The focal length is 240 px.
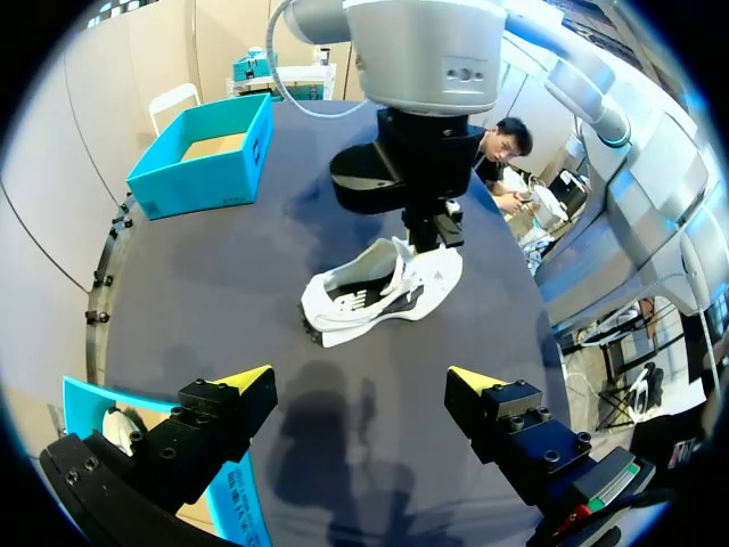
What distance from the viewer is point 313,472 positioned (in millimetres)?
257

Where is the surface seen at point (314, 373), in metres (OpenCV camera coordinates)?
(-0.069, 0.139, 0.331)

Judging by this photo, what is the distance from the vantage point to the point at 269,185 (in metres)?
0.504

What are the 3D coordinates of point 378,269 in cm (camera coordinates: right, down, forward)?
(2.5, -1.4, 36.5)

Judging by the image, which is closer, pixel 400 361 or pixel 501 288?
pixel 400 361

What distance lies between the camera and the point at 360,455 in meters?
0.280

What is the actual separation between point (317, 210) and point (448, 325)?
342 millimetres

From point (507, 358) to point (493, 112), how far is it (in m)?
2.495

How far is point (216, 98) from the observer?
1.480 metres

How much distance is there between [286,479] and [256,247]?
397 millimetres

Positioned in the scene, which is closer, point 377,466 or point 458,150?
point 458,150

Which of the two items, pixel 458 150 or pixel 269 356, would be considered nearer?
pixel 458 150

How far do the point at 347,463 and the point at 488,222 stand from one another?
0.605 meters

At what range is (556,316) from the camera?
684mm

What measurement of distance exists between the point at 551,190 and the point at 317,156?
8.884 ft

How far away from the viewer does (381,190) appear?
0.545 ft

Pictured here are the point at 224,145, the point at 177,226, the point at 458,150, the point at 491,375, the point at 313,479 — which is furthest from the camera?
the point at 224,145

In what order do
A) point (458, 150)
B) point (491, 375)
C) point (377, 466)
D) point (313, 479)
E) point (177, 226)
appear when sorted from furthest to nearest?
point (177, 226), point (491, 375), point (377, 466), point (313, 479), point (458, 150)

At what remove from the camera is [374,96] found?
11.6cm

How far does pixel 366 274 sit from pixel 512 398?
12.10 inches

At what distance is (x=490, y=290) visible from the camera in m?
0.451

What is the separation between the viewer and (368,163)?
180 mm

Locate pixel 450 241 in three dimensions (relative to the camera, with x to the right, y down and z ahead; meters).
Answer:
(0.072, -0.031, 0.186)
